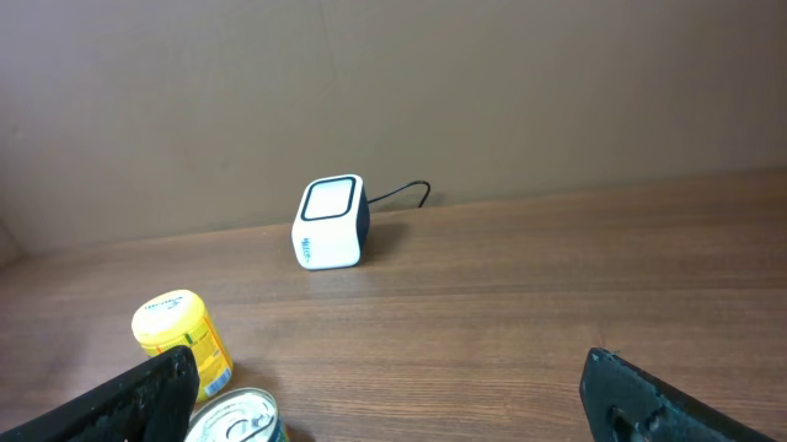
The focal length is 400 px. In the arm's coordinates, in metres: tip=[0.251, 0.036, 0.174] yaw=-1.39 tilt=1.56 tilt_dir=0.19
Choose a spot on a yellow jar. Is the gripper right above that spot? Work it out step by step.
Yellow jar: at (170, 323)
Where the gripper would land: below the picture
Offset right in the picture ≈ -0.210 m
Offset up in the picture ≈ 0.188 m
Picture right, in the arm's axes = (cos(yaw), sin(yaw)) = (cos(-1.39), sin(-1.39)) = (0.180, -0.984)
Picture up, in the arm's axes = (-sin(yaw), cos(yaw)) = (0.984, 0.180)
Move = offset right * picture right + offset up * picture up = -0.210 * (0.180, -0.984) + 0.188 * (0.984, 0.180) = (0.147, 0.240) m
Target = tip + move = (0.251, 0.036) + (0.147, 0.240) = (0.398, 0.276) m
Length of the move = sqrt(0.147^2 + 0.240^2) = 0.281 m
Lined up (within 0.02 m)? 0.281 >= 0.02, so no
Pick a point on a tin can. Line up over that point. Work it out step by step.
Tin can: at (239, 418)
Where the gripper would land: below the picture
Offset right in the picture ≈ -0.148 m
Offset up in the picture ≈ 0.131 m
Picture right, in the arm's axes = (cos(yaw), sin(yaw)) = (cos(-1.39), sin(-1.39)) = (0.180, -0.984)
Picture up, in the arm's axes = (-sin(yaw), cos(yaw)) = (0.984, 0.180)
Move = offset right * picture right + offset up * picture up = -0.148 * (0.180, -0.984) + 0.131 * (0.984, 0.180) = (0.102, 0.169) m
Target = tip + move = (0.251, 0.036) + (0.102, 0.169) = (0.353, 0.205) m
Length of the move = sqrt(0.102^2 + 0.169^2) = 0.197 m
Lined up before the move (within 0.02 m)? 0.197 >= 0.02, so no
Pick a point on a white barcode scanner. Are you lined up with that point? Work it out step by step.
White barcode scanner: at (332, 219)
Where the gripper would land: below the picture
Offset right in the picture ≈ -0.106 m
Offset up in the picture ≈ 0.399 m
Picture right, in the arm's axes = (cos(yaw), sin(yaw)) = (cos(-1.39), sin(-1.39)) = (0.180, -0.984)
Picture up, in the arm's axes = (-sin(yaw), cos(yaw)) = (0.984, 0.180)
Move = offset right * picture right + offset up * picture up = -0.106 * (0.180, -0.984) + 0.399 * (0.984, 0.180) = (0.374, 0.176) m
Target = tip + move = (0.251, 0.036) + (0.374, 0.176) = (0.625, 0.212) m
Length of the move = sqrt(0.374^2 + 0.176^2) = 0.413 m
Lined up (within 0.02 m)? 0.413 >= 0.02, so no
